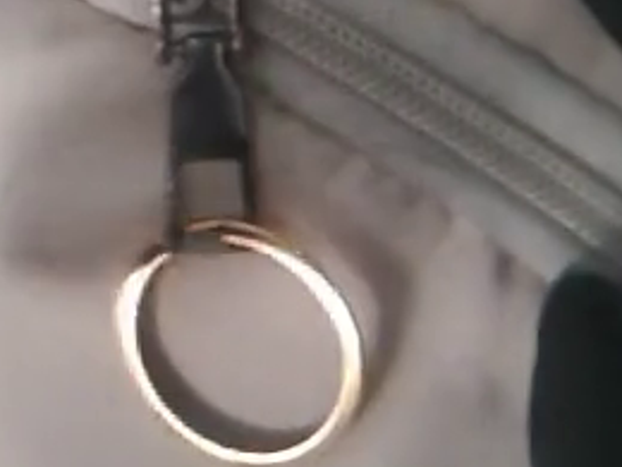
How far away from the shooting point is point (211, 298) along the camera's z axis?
13.5 centimetres

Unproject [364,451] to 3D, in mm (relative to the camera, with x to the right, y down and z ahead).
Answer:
(5, 23, 134)

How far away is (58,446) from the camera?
5.59 inches

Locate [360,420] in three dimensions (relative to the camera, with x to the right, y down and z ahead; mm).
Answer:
(5, 20, 134)

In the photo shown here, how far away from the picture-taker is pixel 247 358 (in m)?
0.136

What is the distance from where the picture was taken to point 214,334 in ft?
0.446

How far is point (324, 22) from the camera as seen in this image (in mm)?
127

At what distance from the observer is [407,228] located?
13.1 cm

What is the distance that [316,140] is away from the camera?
13.3 centimetres

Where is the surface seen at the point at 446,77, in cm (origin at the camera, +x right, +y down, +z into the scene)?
(1.4, -1.6, 12.5)

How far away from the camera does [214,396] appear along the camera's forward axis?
137 millimetres

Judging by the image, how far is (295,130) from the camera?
133mm
